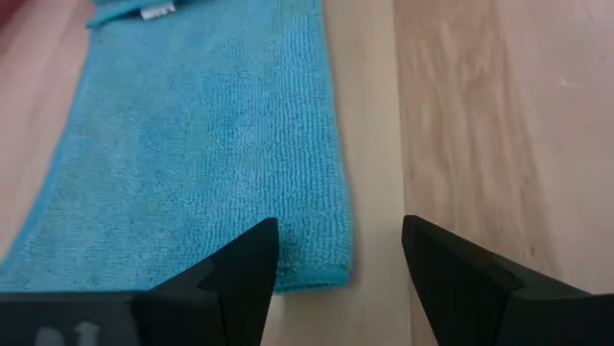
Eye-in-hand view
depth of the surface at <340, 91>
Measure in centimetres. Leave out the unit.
14.1

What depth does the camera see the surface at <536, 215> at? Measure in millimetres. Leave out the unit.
104

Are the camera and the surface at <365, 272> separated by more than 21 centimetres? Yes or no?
No

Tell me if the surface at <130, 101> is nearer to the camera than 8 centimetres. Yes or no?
No

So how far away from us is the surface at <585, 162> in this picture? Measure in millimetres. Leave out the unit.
107

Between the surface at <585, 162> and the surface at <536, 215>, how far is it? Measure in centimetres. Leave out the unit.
2.7

